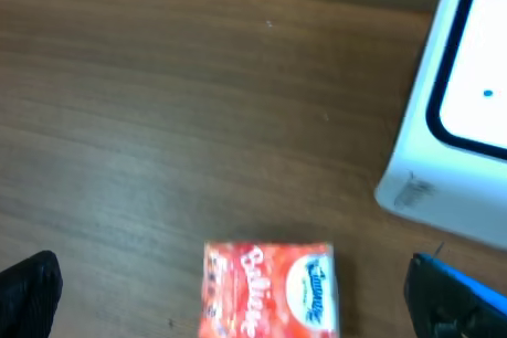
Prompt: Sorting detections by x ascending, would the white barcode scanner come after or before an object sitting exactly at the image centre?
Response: After.

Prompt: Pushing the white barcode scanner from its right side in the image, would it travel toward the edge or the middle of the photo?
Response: The middle.

